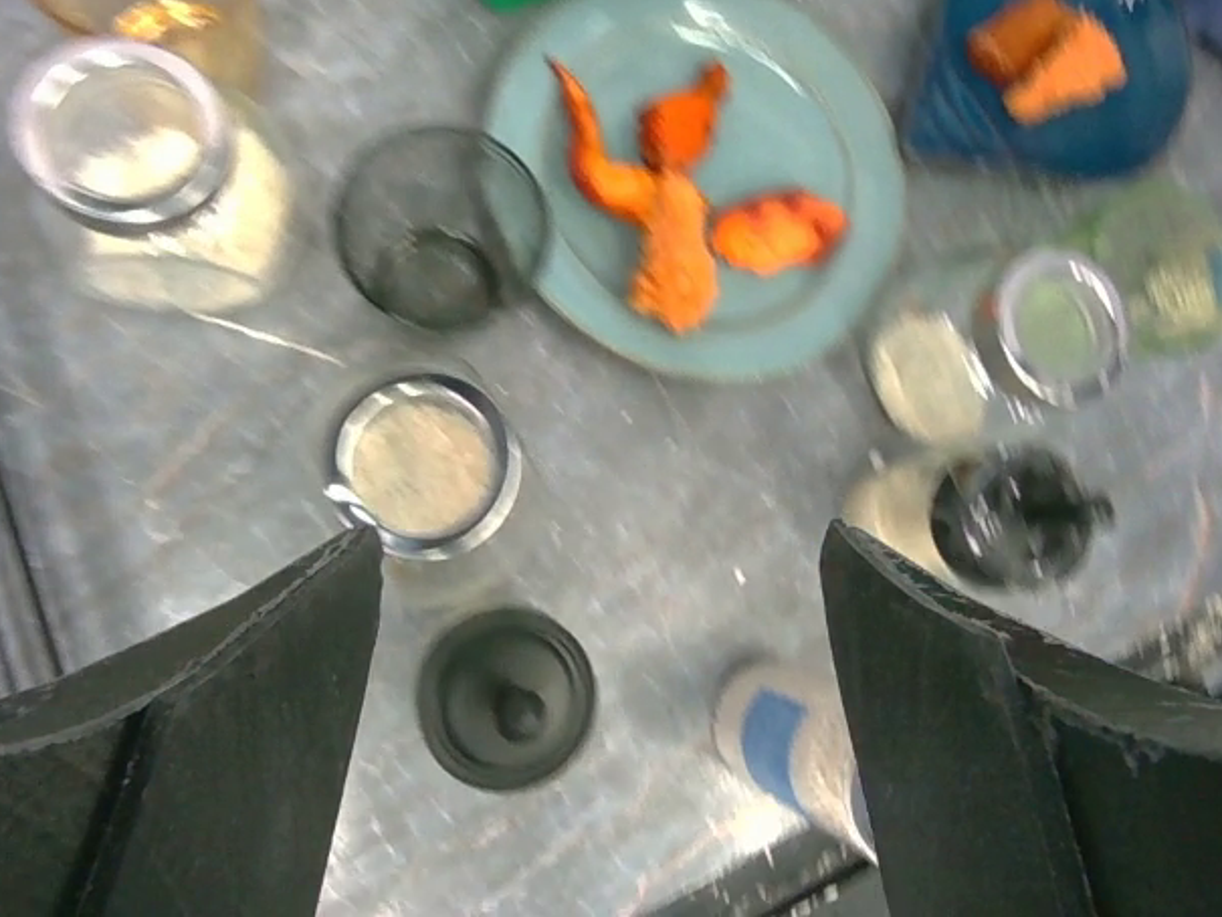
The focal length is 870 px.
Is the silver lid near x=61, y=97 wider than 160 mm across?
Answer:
No.
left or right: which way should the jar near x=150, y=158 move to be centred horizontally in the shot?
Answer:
Right.
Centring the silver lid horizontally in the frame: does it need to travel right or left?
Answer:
Right.
